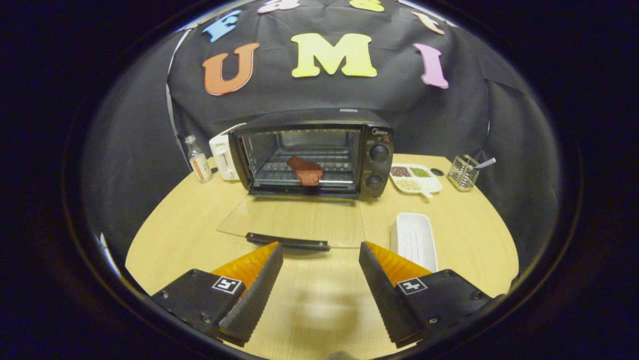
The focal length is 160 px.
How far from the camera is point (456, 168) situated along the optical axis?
40.9cm

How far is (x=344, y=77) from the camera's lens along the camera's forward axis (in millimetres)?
519

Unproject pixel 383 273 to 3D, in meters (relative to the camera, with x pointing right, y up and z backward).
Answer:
(0.040, -0.071, -0.087)

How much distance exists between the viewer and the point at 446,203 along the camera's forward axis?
343 millimetres

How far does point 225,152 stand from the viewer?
0.385 m

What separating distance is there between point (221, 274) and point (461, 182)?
0.606m

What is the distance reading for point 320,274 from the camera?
213mm

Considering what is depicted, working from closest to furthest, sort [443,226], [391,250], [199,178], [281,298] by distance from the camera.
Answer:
[281,298] → [391,250] → [443,226] → [199,178]

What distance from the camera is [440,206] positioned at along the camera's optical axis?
1.104 feet

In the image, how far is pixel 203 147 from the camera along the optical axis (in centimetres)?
65.7

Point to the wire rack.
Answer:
(279, 167)

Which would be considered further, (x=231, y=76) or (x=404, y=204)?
(x=231, y=76)

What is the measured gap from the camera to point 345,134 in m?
0.497

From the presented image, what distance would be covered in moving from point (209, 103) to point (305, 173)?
2.276 ft

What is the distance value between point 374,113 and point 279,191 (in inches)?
20.91

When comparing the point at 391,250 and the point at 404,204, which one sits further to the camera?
the point at 404,204

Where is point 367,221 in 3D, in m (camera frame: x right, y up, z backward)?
(0.089, -0.093, -0.316)

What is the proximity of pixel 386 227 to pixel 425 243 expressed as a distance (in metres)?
0.094

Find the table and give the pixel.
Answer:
[170, 235]
